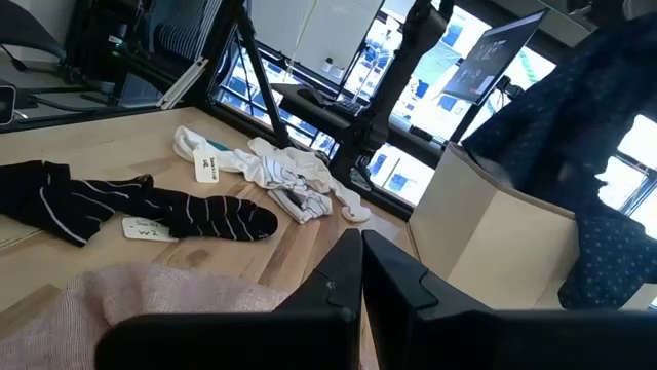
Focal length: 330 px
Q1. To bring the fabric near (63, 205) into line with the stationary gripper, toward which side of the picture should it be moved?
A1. right

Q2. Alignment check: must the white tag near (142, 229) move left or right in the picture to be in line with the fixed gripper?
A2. right

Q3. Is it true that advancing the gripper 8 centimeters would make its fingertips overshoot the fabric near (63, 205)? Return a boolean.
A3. false

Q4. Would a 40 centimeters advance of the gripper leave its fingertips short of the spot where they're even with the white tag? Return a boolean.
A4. false

